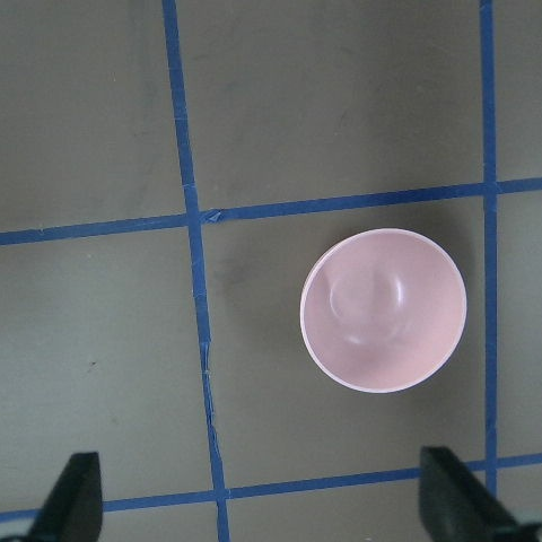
* **gripper centering move for the small deep pink bowl seen at (385, 296) (inches):** right by 4.8 and up by 0.4
* **the small deep pink bowl seen at (385, 296) forward offset from fingertips along the approach axis (inches):** 10.5
